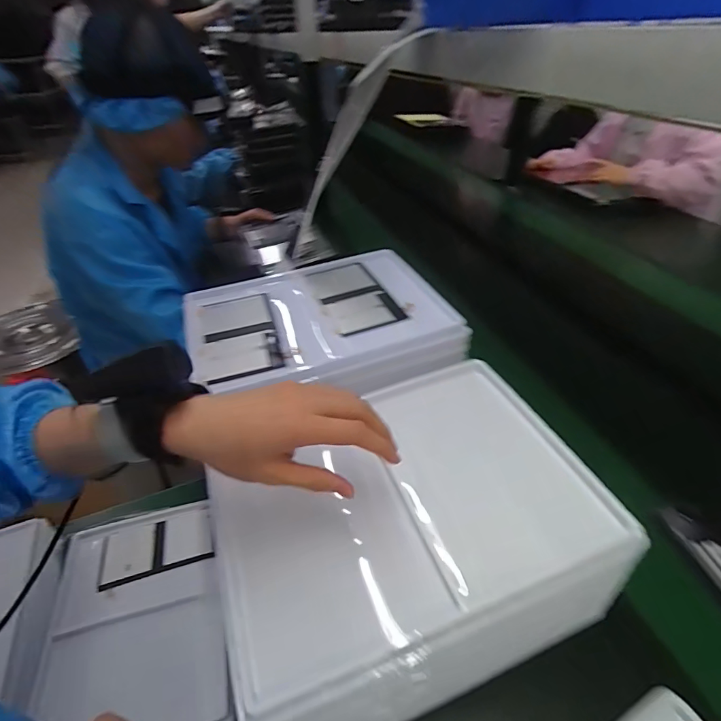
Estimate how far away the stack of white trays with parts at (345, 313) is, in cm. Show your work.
Endpoints: (191, 378), (460, 315)
Physical size ≈ 36.6 cm
Size in pixels = √((460 − 191)² + (378 − 315)²) = 276 px
Focal length ≈ 430 px
Distance from the camera = focal length × physical size / size in pixels = 430 × 36.6 / 276 = 57.0 cm
